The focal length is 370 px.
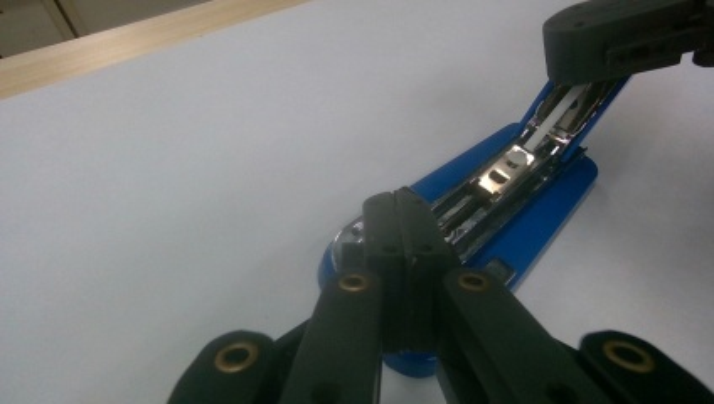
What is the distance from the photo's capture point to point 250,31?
0.26 m

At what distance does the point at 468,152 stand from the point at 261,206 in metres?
0.10

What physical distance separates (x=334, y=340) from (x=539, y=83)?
23.2cm

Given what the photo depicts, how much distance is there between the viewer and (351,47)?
0.817 feet

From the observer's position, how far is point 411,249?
80 millimetres

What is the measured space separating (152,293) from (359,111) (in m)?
0.13

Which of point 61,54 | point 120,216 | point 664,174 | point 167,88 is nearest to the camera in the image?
point 120,216

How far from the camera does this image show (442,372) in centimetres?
7.4

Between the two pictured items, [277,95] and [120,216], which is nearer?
[120,216]

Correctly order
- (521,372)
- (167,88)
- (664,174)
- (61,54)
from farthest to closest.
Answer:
(61,54) → (167,88) → (664,174) → (521,372)

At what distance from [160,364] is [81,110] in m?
0.15

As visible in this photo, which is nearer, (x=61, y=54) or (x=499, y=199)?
(x=499, y=199)

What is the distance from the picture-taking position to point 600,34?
0.12m

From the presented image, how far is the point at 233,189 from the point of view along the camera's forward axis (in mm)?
163

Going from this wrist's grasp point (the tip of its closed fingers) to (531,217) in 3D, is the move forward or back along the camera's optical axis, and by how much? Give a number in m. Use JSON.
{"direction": "forward", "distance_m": 0.031}

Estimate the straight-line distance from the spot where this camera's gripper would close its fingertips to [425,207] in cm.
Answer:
1.8

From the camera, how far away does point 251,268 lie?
0.14 metres

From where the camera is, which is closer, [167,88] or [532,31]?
[167,88]

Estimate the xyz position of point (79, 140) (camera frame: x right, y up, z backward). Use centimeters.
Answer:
(-13.6, 3.0, -17.9)

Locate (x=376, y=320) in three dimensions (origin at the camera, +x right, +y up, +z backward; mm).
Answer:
(3, -20, -61)

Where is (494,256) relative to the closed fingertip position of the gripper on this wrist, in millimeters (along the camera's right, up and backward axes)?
(35, -12, -8)

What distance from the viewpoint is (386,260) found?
79 millimetres

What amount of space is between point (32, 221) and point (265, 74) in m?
0.14

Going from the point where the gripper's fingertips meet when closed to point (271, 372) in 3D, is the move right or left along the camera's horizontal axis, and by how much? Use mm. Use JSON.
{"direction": "left", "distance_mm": 23}

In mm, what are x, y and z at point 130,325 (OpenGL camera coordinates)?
(-76, -42, -122)

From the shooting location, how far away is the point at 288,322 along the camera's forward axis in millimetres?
125

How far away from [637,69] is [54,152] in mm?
244
